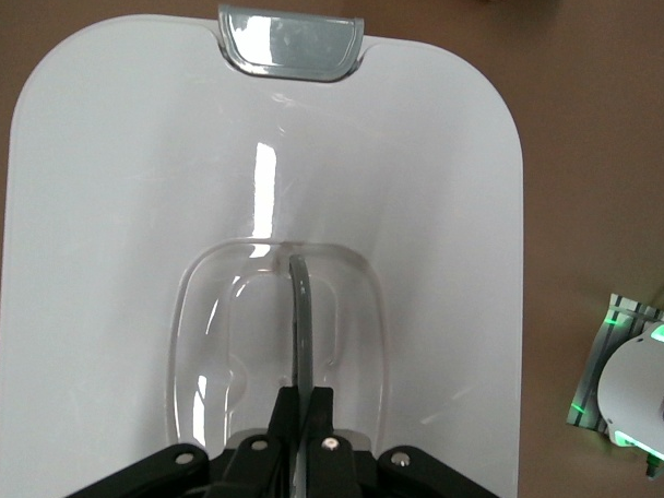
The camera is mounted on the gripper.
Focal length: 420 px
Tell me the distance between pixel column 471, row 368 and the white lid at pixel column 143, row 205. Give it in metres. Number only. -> 0.166
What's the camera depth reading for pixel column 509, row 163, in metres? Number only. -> 0.197
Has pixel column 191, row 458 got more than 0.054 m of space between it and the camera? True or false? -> True.
